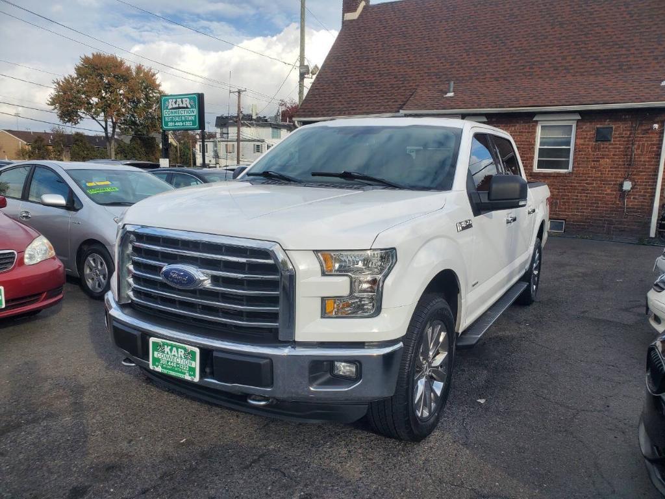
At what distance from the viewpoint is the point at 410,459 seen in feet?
9.20

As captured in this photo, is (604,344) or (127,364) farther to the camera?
(604,344)

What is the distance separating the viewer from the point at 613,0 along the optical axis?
47.7 ft

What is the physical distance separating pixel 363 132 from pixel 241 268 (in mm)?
2017

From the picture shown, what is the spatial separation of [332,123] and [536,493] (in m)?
3.22

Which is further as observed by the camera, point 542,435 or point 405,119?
point 405,119

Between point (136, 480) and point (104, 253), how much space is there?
145 inches

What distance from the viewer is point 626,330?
5.23m

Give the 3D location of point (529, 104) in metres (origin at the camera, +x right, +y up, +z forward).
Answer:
(5.03, 3.69, 13.00)

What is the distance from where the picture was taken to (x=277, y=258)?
2.38m

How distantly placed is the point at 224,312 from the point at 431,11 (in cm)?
1787

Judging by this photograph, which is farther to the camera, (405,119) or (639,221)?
(639,221)

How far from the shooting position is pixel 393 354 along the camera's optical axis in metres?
2.45

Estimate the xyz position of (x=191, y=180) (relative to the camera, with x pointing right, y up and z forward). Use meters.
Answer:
(-2.64, 1.30, 9.58)

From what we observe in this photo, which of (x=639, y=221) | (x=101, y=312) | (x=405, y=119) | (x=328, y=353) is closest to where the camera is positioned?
(x=328, y=353)

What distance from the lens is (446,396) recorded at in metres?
3.21

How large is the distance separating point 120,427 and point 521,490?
2287 millimetres

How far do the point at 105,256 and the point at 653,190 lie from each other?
12.3 m

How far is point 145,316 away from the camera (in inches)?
116

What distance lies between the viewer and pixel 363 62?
17.4 meters

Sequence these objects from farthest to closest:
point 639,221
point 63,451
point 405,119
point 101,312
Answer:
point 639,221 > point 101,312 > point 405,119 > point 63,451

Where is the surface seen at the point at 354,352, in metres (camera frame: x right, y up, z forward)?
(0.10, -0.48, 2.38)

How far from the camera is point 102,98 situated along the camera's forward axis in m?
53.6
